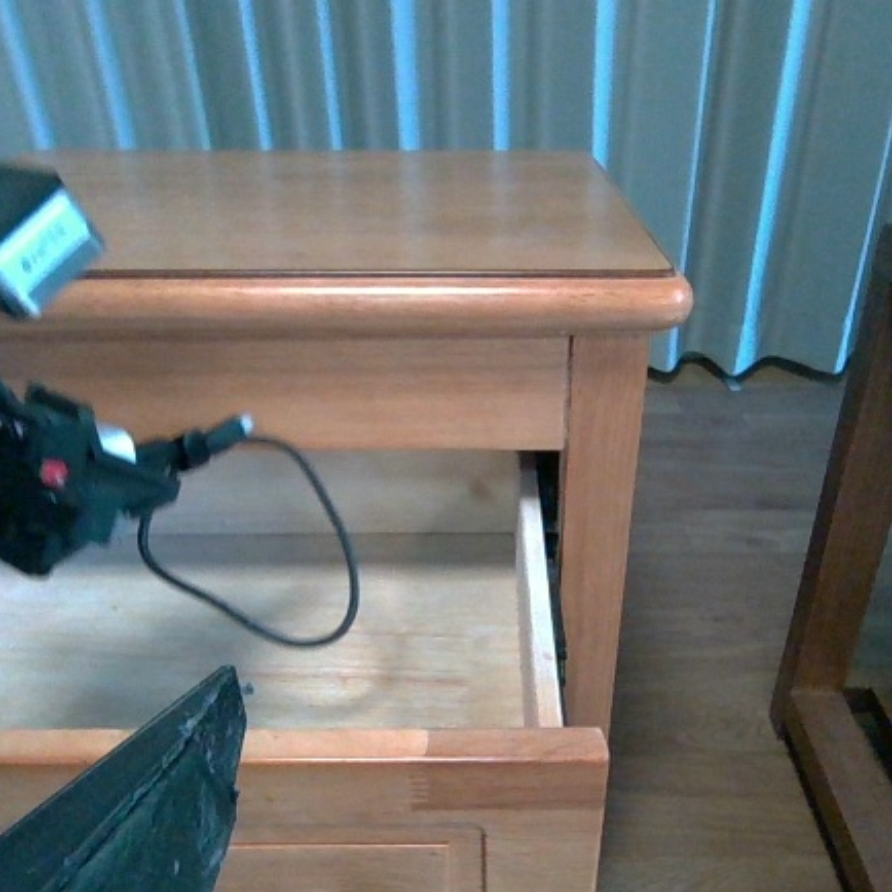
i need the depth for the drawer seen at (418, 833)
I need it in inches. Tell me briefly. Looks like 10.4 in.
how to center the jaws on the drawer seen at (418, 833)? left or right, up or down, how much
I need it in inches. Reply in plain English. 1.3 in left and 6.1 in down in the end effector's frame.
